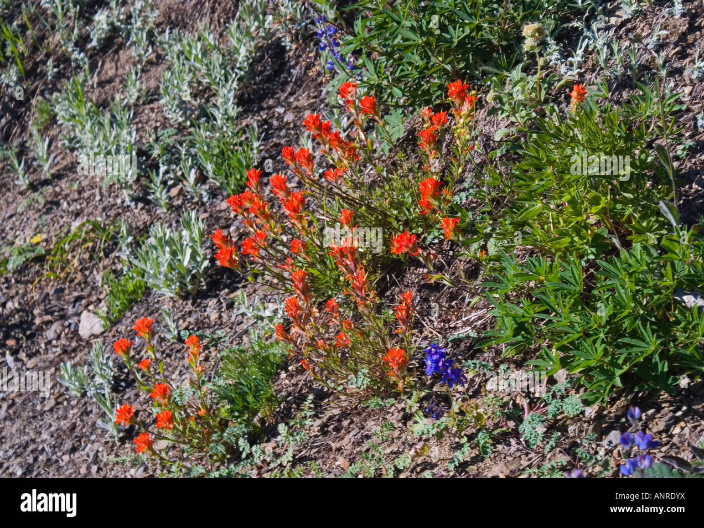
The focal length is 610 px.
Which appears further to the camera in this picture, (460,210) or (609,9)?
(609,9)

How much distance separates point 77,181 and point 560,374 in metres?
4.69

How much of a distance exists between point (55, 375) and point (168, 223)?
1423mm

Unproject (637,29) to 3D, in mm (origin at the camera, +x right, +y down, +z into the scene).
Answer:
(1809, -1487, 3879)

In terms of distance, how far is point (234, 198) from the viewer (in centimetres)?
337

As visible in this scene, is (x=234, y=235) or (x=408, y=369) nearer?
(x=408, y=369)

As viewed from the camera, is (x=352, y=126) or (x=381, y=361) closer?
(x=381, y=361)

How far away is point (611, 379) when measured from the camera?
2491 millimetres

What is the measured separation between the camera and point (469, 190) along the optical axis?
151 inches

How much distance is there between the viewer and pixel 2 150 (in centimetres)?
636

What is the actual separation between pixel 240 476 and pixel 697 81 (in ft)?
11.1

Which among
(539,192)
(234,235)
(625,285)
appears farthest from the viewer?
(234,235)

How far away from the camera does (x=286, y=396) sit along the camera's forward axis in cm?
355

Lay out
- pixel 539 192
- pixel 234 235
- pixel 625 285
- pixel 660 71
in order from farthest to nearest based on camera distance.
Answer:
pixel 234 235, pixel 660 71, pixel 539 192, pixel 625 285

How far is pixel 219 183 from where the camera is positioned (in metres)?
4.85

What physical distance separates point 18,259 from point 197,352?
9.33 ft

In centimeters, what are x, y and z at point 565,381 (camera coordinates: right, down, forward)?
(98, 54, 282)

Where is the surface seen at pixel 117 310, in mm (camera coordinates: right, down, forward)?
(-1763, 352, 4615)

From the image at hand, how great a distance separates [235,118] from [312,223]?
173 cm

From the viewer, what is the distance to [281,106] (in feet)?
17.4

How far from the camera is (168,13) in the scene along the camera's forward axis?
6.50m

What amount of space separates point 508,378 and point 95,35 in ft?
19.6

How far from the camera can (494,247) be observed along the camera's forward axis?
3298 mm
